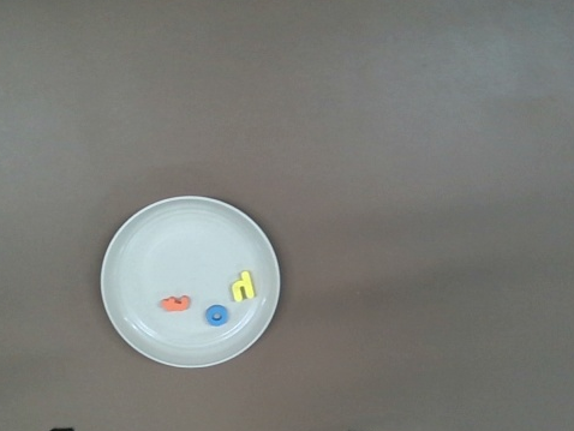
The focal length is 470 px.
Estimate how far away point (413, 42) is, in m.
0.500
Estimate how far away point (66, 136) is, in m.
0.493
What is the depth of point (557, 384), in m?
0.615
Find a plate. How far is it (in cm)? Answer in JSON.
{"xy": [189, 280], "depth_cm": 53.8}
